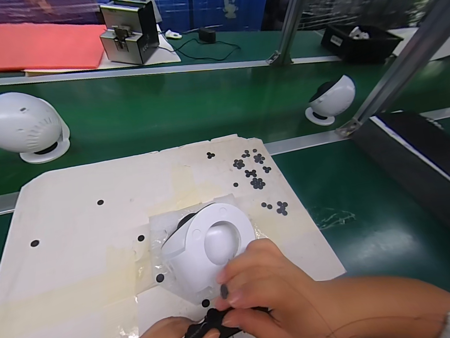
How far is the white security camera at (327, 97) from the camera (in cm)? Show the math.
Endpoints: (351, 78), (309, 121)
Physical size ≈ 16.4 cm
Size in the image = √((351 - 309)² + (121 - 78)²) = 60 px
Focal length ≈ 190 px
Distance from the camera = focal length × physical size / size in the image = 190 × 16.4 / 60 = 51.9 cm
